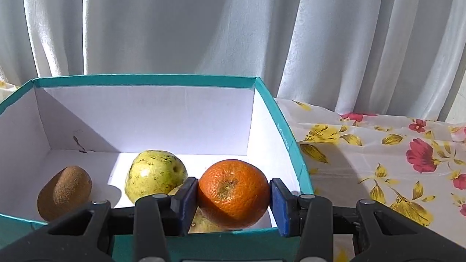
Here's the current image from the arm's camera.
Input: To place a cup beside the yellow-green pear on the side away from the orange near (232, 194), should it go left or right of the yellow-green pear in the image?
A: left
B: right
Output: A
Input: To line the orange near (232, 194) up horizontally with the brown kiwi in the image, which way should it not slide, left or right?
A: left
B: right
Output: B
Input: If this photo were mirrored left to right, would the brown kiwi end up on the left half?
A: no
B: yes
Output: A
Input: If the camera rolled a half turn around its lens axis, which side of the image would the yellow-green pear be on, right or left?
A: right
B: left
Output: A
